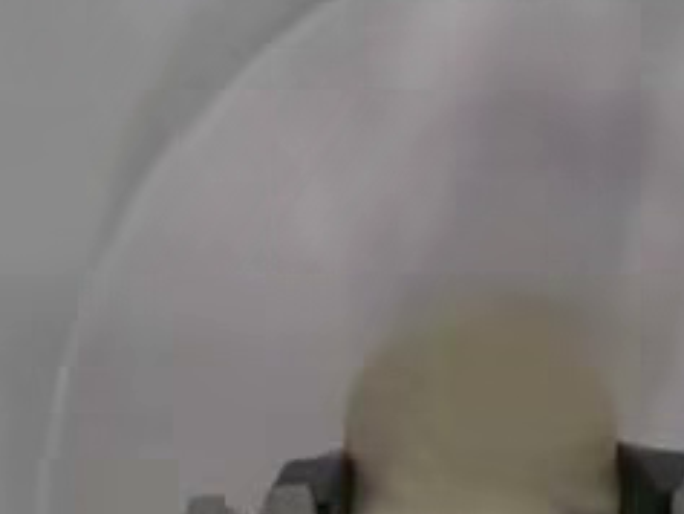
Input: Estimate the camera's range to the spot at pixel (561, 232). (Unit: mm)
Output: 263mm
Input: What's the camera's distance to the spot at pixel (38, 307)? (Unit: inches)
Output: 10.9in
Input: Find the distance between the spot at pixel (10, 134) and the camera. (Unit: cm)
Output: 28.0cm
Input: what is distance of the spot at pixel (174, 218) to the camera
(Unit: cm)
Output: 25.1cm
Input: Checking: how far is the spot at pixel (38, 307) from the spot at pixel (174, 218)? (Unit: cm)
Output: 5.5cm
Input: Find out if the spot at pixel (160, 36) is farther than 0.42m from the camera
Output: No
